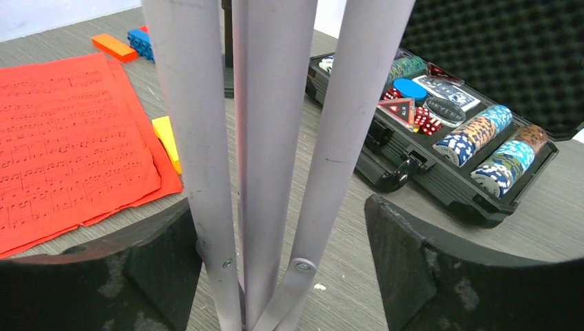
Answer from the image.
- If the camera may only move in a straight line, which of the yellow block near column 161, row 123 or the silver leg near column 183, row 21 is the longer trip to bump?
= the yellow block
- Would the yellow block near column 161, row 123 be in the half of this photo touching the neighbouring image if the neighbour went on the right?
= no
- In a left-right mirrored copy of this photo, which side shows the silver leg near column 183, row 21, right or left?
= right
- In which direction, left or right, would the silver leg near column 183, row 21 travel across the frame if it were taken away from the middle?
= left
